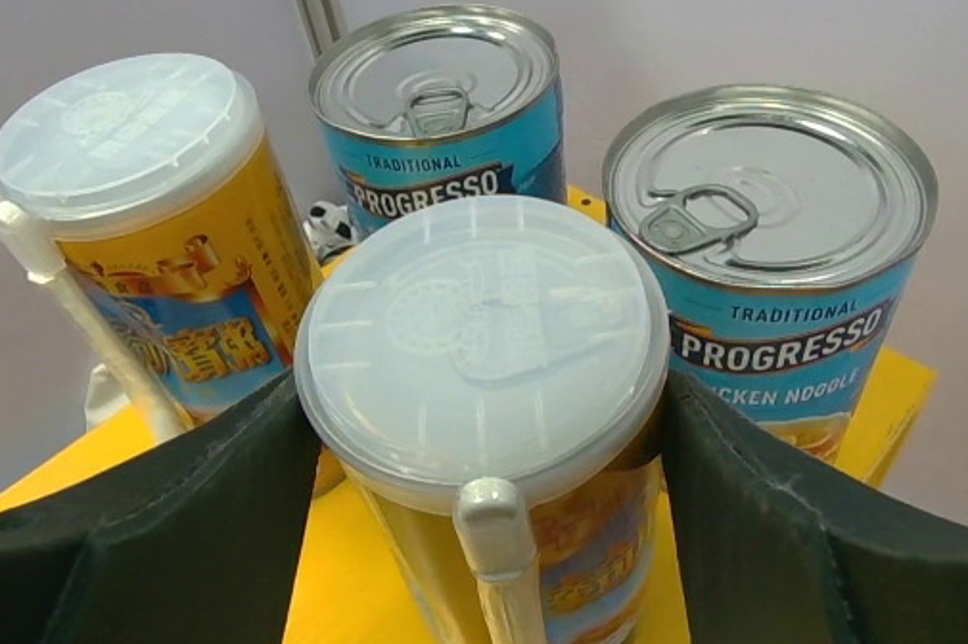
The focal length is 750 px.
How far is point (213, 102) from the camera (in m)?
0.19
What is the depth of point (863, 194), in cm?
19.3
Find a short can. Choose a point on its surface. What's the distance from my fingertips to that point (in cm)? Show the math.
Where the fingertips would meet: at (493, 388), depth ≈ 14.9 cm
Short can: at (775, 207), depth ≈ 19.4 cm
Ahead = object depth - fingertip depth = 19.4 - 14.9 = 4.5 cm
Right of the fingertips ≈ 7.2 cm
Down from the fingertips ≈ -4.1 cm
Straight-line distance = √(ahead² + right² + down²) = √(4.5² + 7.2² + (-4.1)²) = 9.4 cm
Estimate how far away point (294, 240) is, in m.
0.21
